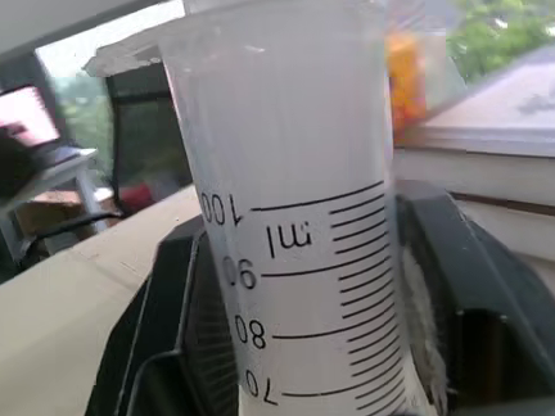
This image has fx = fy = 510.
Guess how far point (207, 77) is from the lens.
Around 7.5 cm.
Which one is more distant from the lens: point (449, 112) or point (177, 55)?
Point (449, 112).
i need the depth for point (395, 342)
Around 8.8 cm.
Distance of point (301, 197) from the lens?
Around 7.6 cm.
